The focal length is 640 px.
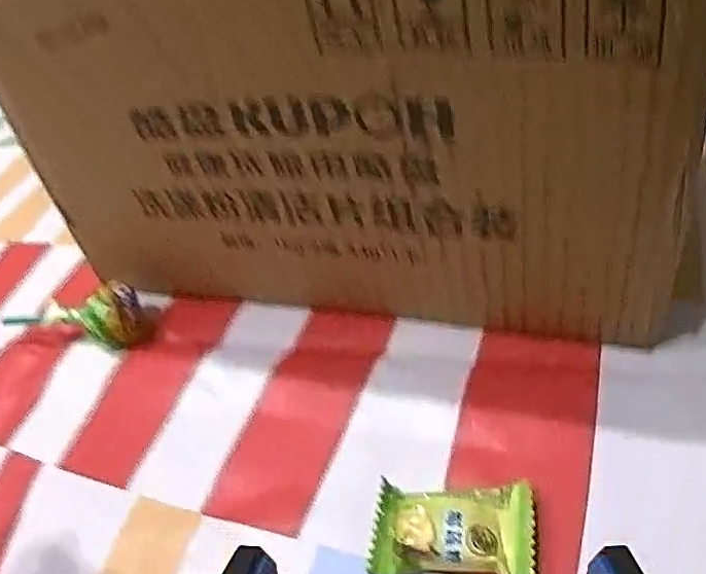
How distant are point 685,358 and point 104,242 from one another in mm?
222

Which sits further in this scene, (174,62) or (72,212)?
(72,212)

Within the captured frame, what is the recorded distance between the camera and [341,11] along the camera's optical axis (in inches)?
5.52

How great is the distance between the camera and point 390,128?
0.16 metres

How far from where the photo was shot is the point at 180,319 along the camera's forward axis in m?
0.25

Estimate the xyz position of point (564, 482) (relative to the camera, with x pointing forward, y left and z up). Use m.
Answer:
(0.167, -0.060, -0.055)

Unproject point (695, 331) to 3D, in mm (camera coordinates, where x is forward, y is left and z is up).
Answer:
(195, -117, -13)

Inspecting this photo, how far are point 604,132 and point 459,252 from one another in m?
0.06

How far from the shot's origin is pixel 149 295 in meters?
0.27

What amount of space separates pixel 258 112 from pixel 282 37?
2.7 centimetres

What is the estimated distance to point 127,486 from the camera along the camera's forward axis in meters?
0.20

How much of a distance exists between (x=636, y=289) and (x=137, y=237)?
0.583ft

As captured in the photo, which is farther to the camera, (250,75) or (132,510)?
(132,510)

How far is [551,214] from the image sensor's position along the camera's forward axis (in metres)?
0.17

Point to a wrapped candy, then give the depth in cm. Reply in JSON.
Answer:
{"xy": [459, 533], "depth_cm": 15.1}

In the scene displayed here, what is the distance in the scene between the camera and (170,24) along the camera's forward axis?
0.513 ft

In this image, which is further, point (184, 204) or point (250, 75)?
point (184, 204)

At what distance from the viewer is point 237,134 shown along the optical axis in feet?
0.59
